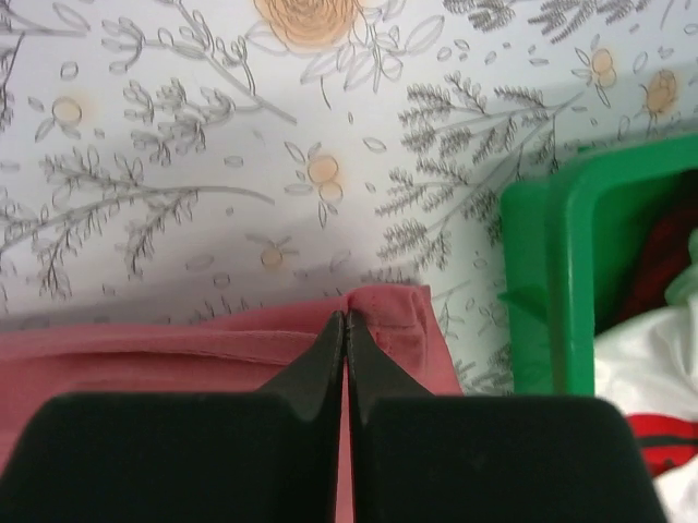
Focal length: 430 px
Estimate how far from the lens the spot at 104,29 is. Use metres. No need to be exact. -> 0.15 meters
Please tell me the depth of the spot at 590,107 as seen from the camera. Use metres. No need to be exact. -> 0.20 meters
I'd like the distance from the camera to the spot at 203,120. Use metres. No need to be exact. -> 0.16 meters
How far do you reckon the spot at 618,43 is from the spot at 272,205, in metres? No need to be exact. -> 0.17 meters
So how far is the spot at 203,120 from the spot at 104,29, in metres? No need to be exact. -> 0.04 meters
